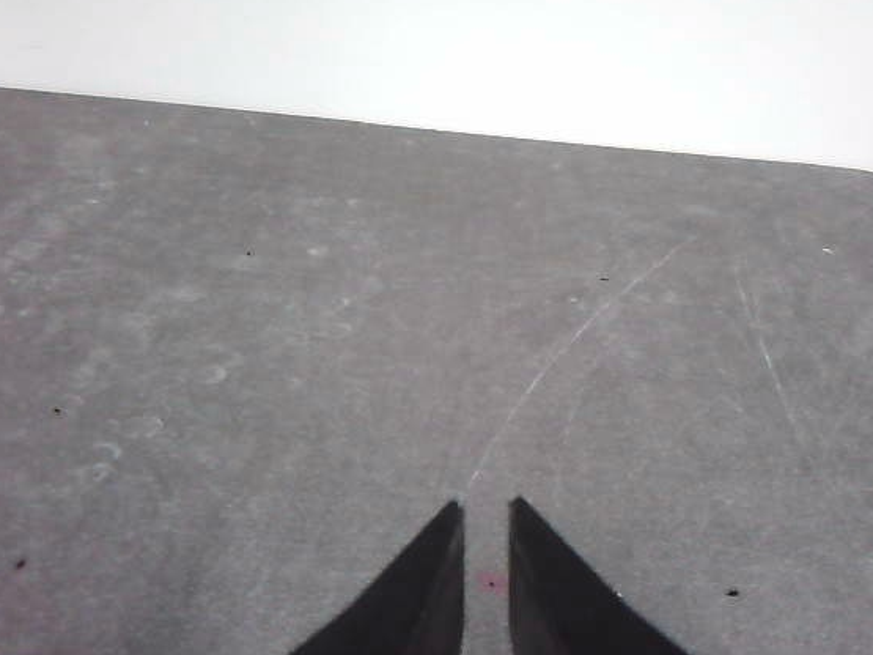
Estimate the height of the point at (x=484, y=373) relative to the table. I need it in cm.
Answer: ~0.0 cm.
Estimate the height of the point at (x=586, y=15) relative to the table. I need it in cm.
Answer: ~11.9 cm.
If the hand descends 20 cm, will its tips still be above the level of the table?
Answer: No.
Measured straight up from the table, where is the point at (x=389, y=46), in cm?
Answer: ~7.3 cm.
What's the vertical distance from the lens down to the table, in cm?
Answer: ~20.9 cm.
